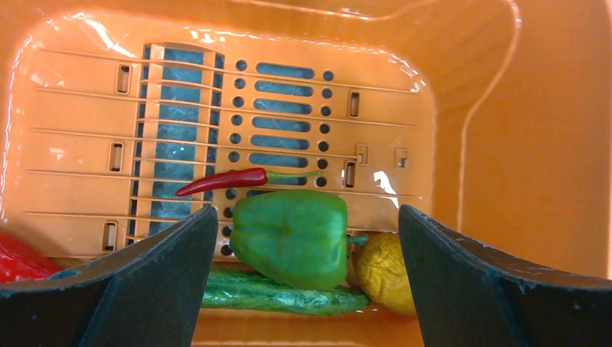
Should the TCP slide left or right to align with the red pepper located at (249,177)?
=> Left, that's it.
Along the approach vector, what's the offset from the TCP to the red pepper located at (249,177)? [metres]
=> The red pepper located at (249,177): 0.079 metres.
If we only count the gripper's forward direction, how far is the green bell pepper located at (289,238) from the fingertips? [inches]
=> Roughly 0.8 inches.
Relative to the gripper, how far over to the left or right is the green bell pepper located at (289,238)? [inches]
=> Approximately 0.5 inches left.
